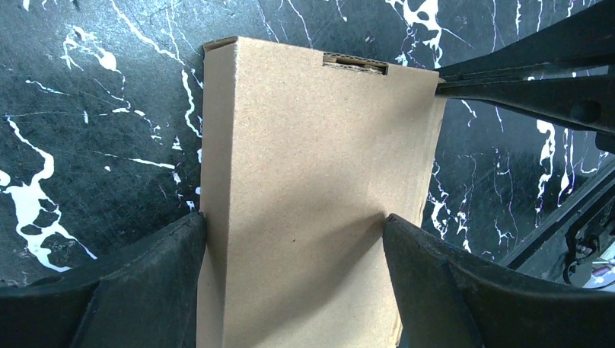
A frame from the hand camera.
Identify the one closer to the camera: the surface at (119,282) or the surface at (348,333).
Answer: the surface at (119,282)
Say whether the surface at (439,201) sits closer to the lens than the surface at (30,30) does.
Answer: no
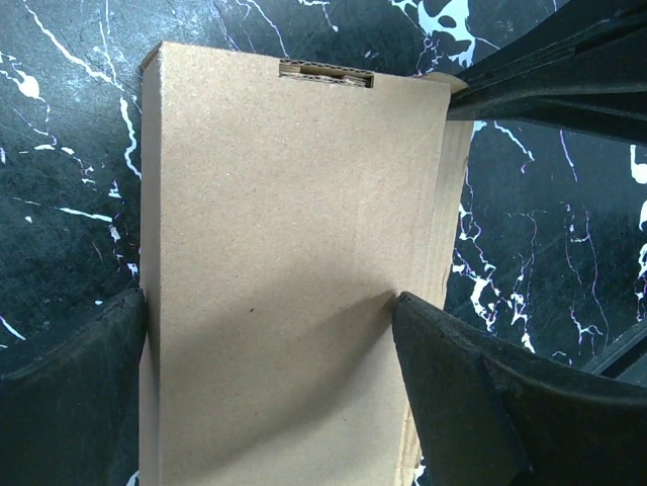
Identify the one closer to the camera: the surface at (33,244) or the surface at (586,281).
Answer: the surface at (33,244)
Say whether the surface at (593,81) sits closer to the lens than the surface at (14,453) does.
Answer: no
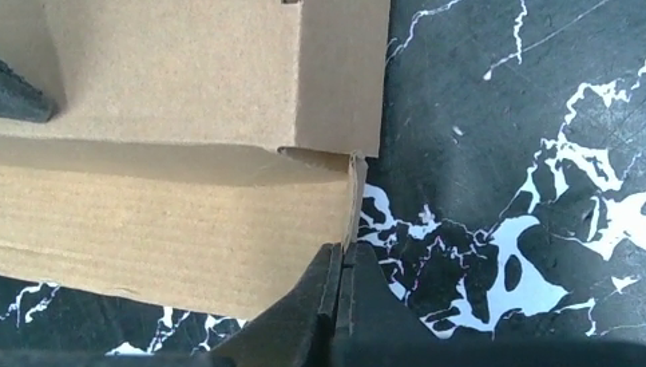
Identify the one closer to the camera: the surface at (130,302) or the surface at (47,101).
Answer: the surface at (47,101)
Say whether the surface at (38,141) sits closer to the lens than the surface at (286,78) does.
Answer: no
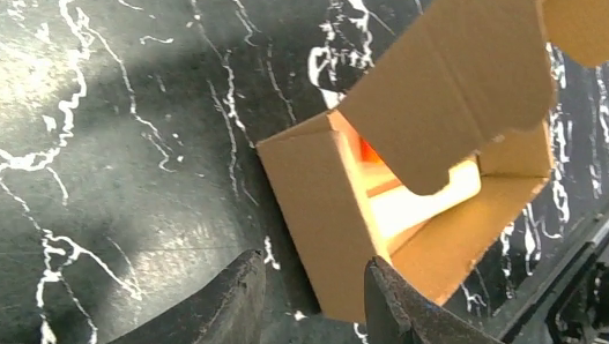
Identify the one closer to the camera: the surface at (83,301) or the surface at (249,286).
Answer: the surface at (249,286)
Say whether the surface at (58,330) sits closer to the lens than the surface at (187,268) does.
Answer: yes
